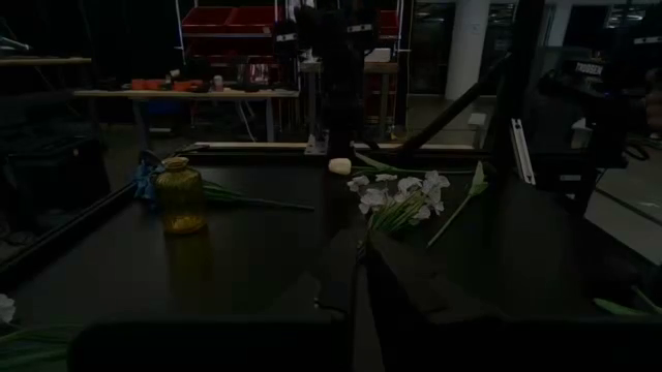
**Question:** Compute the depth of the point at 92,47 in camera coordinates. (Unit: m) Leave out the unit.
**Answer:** 3.487

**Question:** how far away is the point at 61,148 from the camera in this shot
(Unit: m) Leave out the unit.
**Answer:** 2.063

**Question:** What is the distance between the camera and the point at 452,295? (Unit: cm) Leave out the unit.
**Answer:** 6.4

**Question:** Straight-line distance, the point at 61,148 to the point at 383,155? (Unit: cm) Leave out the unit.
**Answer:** 223.3

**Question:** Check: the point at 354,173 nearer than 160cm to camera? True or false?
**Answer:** True

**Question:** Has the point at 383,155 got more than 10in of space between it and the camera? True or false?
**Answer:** True

